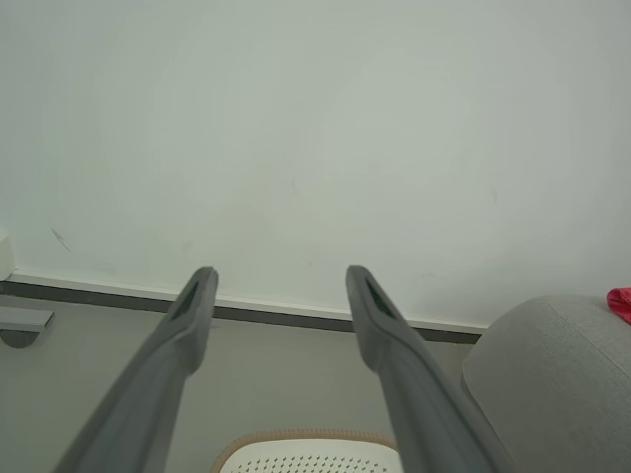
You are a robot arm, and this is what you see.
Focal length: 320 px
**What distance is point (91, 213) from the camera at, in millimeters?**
Somewhere near 599 mm.

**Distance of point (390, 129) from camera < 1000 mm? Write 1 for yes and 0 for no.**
1

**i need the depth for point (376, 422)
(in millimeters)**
Around 652 mm.

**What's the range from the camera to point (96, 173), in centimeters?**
56.7 cm from the camera.

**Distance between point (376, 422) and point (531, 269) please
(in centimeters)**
Somewhere around 55.4 cm.

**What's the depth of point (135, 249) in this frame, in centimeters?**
It's about 65.2 cm away.

